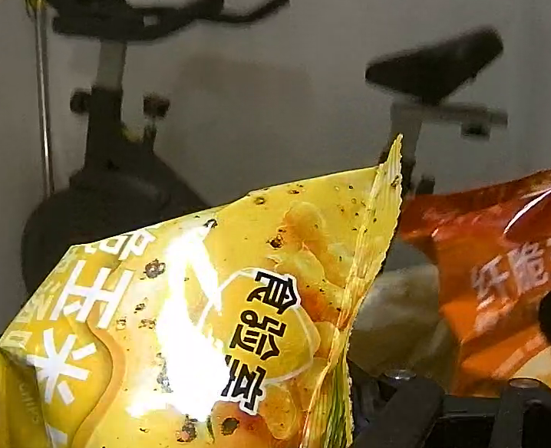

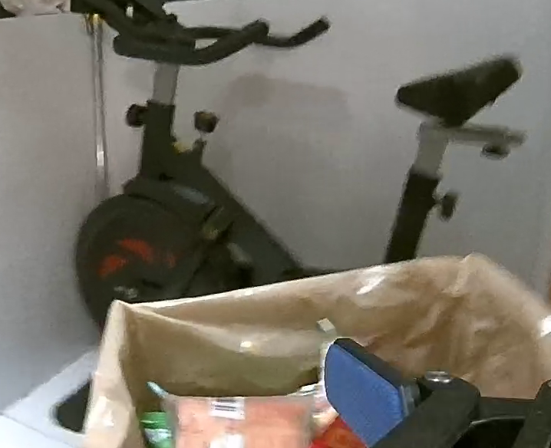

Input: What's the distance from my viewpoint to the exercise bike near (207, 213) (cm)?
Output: 122 cm
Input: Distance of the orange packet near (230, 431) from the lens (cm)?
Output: 31 cm
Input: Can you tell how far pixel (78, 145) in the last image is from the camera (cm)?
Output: 147 cm
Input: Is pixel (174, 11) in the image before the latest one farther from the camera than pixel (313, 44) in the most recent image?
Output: no
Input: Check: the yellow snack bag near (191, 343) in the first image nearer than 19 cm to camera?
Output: yes
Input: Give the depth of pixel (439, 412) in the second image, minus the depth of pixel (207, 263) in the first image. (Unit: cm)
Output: -3 cm
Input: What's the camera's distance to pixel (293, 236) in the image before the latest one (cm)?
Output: 13 cm
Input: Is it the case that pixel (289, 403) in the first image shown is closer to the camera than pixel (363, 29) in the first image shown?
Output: yes
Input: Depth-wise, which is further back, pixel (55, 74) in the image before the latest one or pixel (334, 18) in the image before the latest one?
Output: pixel (55, 74) in the image before the latest one
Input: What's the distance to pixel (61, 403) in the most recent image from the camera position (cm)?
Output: 135 cm
